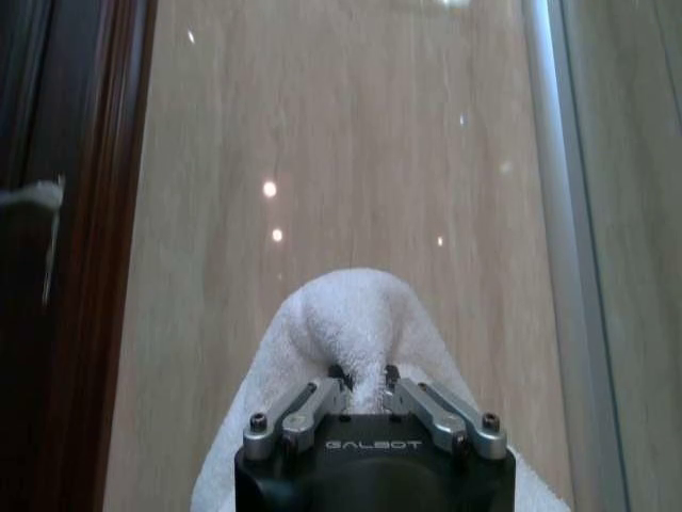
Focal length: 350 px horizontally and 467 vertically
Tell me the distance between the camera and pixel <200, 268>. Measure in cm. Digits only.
34.1
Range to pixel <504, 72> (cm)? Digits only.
43.8
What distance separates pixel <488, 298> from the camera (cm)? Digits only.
38.2
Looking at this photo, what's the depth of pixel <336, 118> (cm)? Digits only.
39.3
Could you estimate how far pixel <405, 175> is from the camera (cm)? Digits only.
39.4
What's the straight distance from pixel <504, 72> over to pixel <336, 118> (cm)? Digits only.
22.6
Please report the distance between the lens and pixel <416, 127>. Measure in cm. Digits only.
40.7
